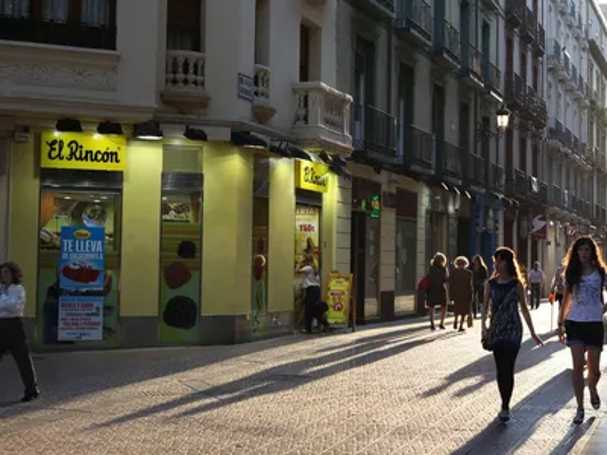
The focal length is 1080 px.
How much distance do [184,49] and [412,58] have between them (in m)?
11.1

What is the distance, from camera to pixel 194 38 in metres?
19.1

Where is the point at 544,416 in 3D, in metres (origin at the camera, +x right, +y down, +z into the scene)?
(2.42, 1.91, 10.78)

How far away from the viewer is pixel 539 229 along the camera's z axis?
112ft

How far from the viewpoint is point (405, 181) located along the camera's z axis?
2876cm

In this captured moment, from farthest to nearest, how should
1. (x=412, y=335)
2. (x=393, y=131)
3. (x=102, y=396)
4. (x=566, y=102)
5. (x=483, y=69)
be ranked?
1. (x=566, y=102)
2. (x=483, y=69)
3. (x=393, y=131)
4. (x=412, y=335)
5. (x=102, y=396)

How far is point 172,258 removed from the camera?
18.7 metres

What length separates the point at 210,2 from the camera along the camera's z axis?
62.0 ft

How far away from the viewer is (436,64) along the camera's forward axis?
1222 inches

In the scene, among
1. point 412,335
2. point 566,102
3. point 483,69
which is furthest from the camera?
point 566,102

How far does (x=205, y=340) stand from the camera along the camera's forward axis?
744 inches

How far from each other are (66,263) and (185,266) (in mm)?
2041

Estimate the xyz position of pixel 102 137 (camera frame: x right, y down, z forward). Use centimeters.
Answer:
(-334, -151, 1811)

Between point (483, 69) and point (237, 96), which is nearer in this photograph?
point (237, 96)

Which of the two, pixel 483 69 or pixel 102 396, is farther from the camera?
pixel 483 69

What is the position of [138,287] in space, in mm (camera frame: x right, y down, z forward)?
(-2797, 1019, 18512)

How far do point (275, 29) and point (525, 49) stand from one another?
25985 millimetres

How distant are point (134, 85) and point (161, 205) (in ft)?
7.54

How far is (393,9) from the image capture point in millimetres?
26699

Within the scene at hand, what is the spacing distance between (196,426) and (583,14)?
5800 cm

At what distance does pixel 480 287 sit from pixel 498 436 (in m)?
17.7

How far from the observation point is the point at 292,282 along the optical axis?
21.7 meters

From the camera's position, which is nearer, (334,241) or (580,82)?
(334,241)
